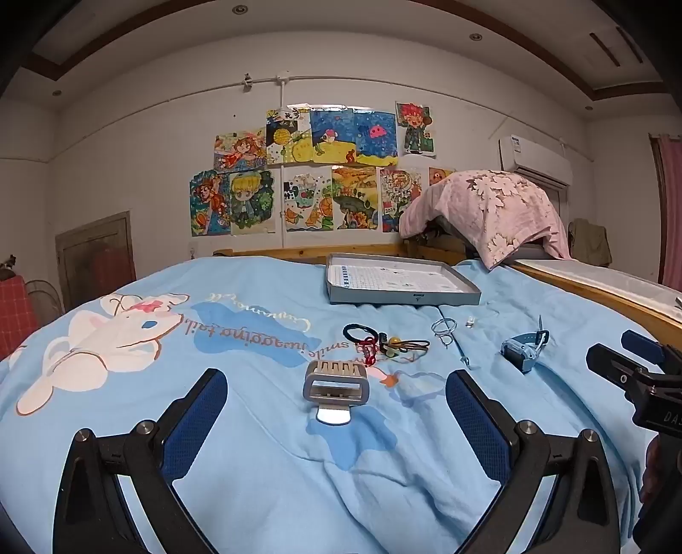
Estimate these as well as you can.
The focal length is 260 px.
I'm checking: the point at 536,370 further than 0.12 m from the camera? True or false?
true
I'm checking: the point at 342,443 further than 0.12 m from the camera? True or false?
true
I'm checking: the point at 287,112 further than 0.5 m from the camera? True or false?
true
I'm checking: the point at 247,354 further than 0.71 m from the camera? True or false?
false
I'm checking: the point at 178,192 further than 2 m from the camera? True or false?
false
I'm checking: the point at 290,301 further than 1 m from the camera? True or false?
false
